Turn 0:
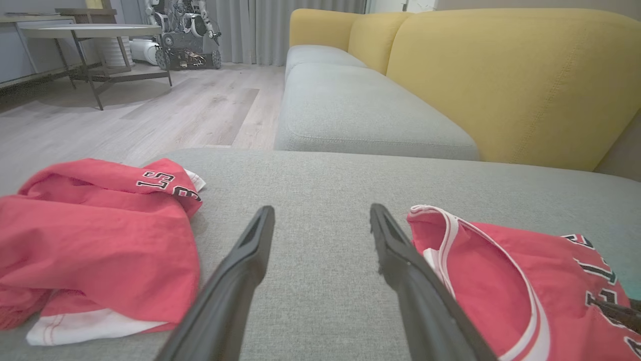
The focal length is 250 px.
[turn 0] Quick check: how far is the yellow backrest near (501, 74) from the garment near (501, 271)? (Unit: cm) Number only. 69.0
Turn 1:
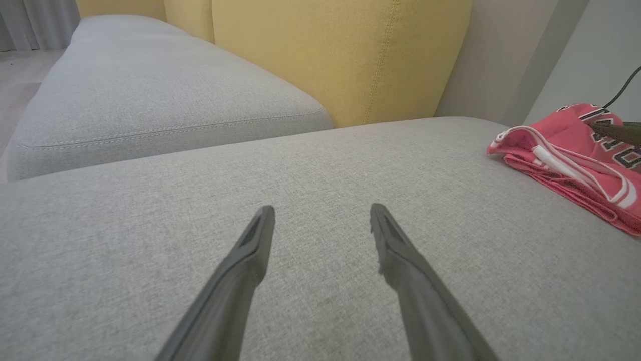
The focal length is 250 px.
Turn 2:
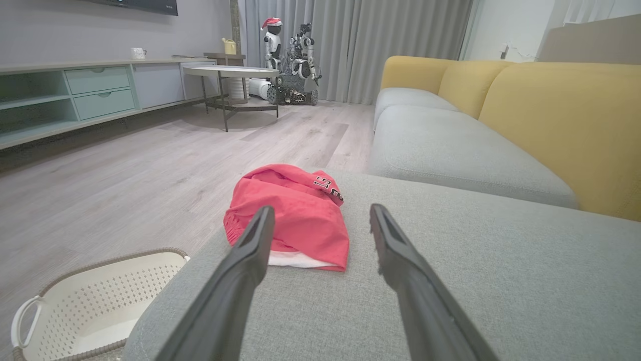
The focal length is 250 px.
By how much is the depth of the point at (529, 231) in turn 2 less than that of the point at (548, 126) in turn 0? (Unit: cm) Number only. 19.9
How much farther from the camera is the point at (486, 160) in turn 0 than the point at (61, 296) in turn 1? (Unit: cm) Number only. 59.8
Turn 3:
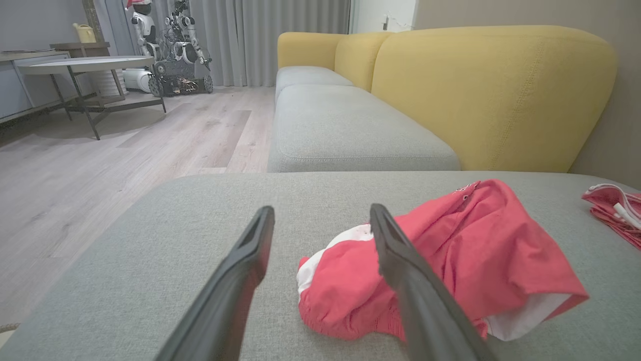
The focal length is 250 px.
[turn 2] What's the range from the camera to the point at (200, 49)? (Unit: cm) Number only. 281.0
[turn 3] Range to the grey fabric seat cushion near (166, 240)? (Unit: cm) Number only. 31.6
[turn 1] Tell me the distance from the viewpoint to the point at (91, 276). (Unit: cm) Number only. 12.2
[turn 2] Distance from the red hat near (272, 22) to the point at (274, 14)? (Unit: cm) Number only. 32.6
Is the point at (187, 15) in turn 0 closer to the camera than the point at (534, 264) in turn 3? No
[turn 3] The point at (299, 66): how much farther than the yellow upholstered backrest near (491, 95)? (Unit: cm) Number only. 191.8
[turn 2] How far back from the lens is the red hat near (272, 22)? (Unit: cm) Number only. 333.5
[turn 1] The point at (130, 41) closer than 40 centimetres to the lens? No
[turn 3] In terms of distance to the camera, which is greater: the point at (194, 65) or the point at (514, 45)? point at (194, 65)
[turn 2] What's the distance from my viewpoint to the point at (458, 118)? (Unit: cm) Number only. 127.4
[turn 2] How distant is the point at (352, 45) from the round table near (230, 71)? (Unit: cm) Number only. 228.8
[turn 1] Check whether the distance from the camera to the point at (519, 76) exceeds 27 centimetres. Yes
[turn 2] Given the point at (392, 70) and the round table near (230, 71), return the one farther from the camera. point at (392, 70)
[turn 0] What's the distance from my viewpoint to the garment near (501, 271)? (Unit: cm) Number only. 21.0
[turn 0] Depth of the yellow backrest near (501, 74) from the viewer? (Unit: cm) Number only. 66.1
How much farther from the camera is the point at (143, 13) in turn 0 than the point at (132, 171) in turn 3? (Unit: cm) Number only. 166.6
